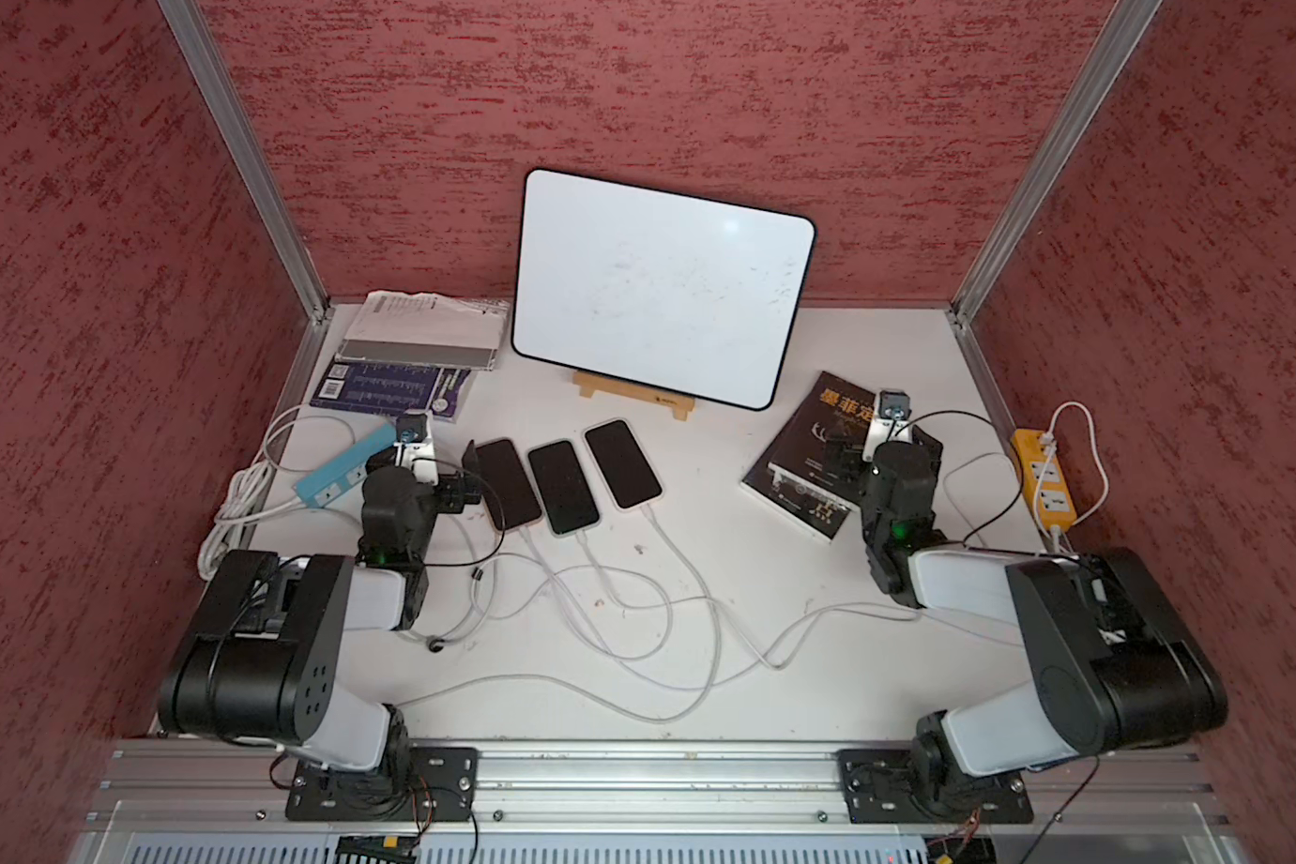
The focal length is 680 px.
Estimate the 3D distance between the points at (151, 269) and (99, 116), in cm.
17.7
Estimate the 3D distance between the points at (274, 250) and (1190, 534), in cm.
134.2
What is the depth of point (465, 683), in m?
0.827
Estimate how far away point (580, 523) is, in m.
0.945
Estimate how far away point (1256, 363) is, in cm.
71.4
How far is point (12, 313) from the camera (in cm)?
63.7
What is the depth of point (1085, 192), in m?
0.969
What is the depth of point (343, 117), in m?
0.988
